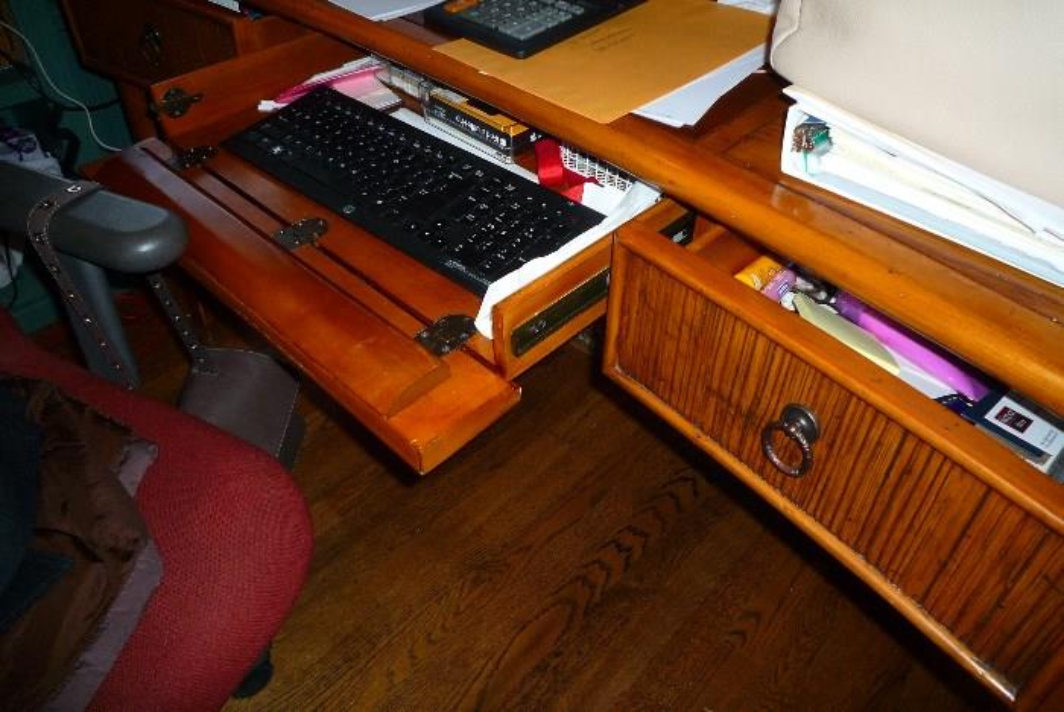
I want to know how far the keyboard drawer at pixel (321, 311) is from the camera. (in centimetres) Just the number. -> 107.0
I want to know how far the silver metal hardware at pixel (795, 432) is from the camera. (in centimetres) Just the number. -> 93.3
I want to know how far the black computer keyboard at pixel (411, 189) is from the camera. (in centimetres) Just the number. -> 121.8
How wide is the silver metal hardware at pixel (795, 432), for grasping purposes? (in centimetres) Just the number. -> 4.8
